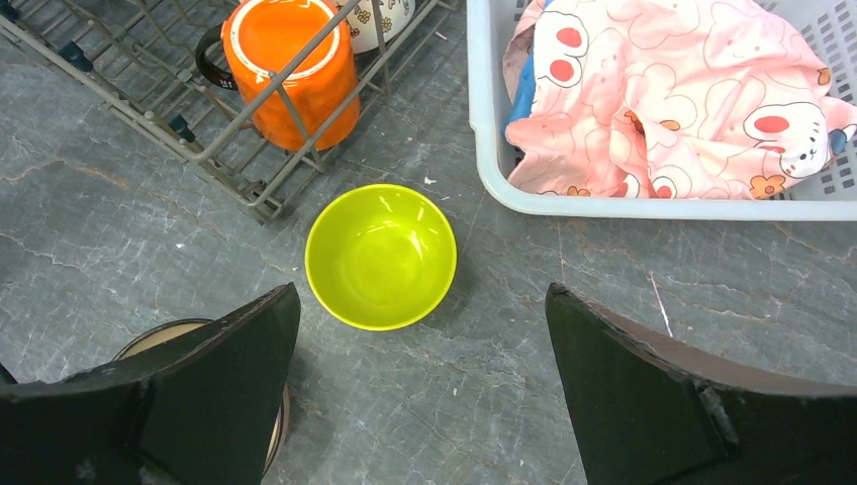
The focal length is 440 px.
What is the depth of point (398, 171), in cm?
40.3
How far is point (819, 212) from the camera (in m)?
0.279
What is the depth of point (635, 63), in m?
0.370
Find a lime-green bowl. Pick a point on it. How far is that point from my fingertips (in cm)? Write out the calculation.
Where the fingertips would meet: at (421, 293), depth ≈ 15.0 cm
Lime-green bowl: at (382, 257), depth ≈ 36.9 cm
Ahead = object depth - fingertip depth = 36.9 - 15.0 = 21.9 cm
Right of the fingertips ≈ -3.5 cm
Down from the fingertips ≈ -0.6 cm
Total distance = sqrt(ahead^2 + right^2 + down^2) = sqrt(21.9^2 + (-3.5)^2 + (-0.6)^2) = 22.2 cm
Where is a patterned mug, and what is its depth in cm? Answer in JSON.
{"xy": [394, 19], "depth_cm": 36.2}
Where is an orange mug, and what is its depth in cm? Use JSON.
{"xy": [269, 29], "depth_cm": 28.4}
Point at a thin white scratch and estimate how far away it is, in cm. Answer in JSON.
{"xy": [650, 272], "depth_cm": 37.7}
